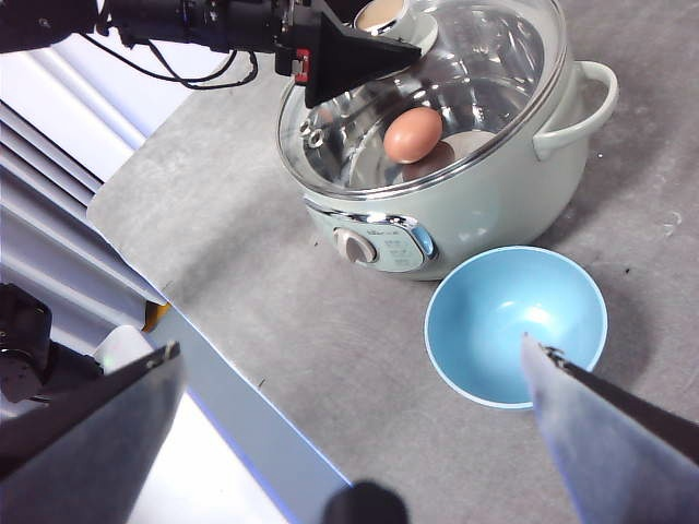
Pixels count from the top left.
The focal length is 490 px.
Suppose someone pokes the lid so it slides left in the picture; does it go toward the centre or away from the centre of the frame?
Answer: Toward the centre
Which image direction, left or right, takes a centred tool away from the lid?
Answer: Left
